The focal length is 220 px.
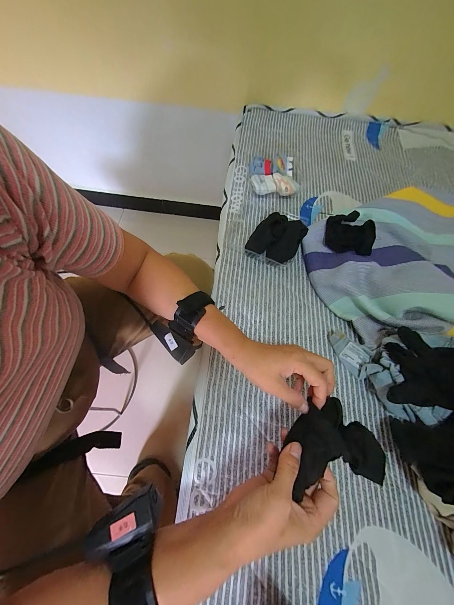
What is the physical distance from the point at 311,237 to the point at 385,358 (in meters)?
0.252

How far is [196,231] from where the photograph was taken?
109.1 cm

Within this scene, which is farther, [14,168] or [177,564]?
[177,564]

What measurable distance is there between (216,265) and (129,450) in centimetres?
60.8

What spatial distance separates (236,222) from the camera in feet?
1.585

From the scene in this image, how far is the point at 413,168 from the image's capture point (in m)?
0.582

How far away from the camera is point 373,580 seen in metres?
0.269

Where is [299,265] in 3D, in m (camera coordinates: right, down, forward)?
(0.147, -0.076, 0.449)

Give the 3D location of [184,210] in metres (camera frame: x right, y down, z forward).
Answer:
(-0.198, -0.429, 1.025)

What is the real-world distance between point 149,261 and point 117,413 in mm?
621

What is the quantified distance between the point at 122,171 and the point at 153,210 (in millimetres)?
206

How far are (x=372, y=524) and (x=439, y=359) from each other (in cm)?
24.1

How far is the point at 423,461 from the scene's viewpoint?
280 millimetres

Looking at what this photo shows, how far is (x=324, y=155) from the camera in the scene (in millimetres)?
591

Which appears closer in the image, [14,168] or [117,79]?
[14,168]

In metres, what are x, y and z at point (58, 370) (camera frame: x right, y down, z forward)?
(-0.194, 0.078, 0.253)

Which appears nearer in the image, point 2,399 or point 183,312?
point 2,399

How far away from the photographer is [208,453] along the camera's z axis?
0.309 m

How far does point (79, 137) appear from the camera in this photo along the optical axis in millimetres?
780

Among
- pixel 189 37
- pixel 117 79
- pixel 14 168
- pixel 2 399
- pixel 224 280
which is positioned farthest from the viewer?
pixel 117 79

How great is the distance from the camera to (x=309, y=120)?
0.624 metres

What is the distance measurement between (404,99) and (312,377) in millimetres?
949

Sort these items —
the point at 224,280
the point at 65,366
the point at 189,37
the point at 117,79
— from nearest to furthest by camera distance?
the point at 65,366 → the point at 224,280 → the point at 189,37 → the point at 117,79
